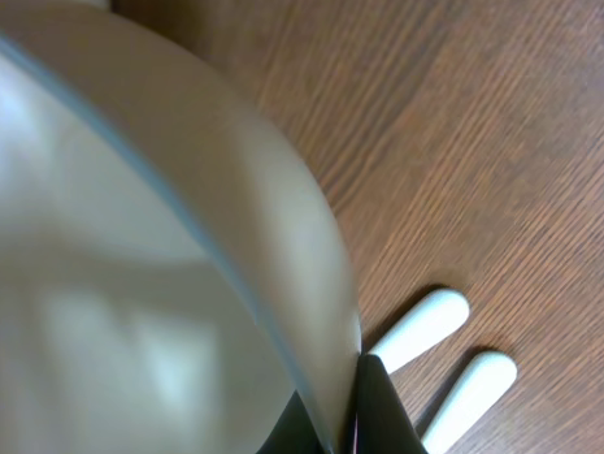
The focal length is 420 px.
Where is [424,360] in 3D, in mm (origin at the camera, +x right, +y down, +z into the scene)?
(66, 72, 221)

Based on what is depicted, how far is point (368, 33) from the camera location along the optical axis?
0.17 m

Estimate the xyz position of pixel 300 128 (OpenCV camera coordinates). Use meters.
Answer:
(0.000, -0.046, 0.199)

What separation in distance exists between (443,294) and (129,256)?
13.8 centimetres

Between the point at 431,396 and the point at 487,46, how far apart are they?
0.585ft

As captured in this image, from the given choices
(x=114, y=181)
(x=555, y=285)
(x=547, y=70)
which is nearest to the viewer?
(x=114, y=181)

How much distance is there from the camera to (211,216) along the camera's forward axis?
0.07 meters

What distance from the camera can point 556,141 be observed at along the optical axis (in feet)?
0.52

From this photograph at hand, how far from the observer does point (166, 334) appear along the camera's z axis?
14.6 cm

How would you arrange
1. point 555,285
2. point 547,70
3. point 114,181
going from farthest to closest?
point 555,285 > point 547,70 > point 114,181

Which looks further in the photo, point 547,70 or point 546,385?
point 546,385

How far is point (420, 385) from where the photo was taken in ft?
0.75

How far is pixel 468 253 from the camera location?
190mm

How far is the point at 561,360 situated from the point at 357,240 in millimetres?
114

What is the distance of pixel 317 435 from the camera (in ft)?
0.20

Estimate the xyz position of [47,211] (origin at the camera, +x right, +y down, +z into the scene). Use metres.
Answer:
(-0.079, -0.005, 0.137)

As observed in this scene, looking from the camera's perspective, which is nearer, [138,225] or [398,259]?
[138,225]

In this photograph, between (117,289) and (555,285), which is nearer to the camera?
(117,289)

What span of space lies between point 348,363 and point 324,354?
10mm

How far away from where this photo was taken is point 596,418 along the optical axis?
0.644ft

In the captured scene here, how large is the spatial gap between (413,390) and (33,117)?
0.21 meters

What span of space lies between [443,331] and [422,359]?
29 mm

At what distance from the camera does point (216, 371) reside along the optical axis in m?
0.14
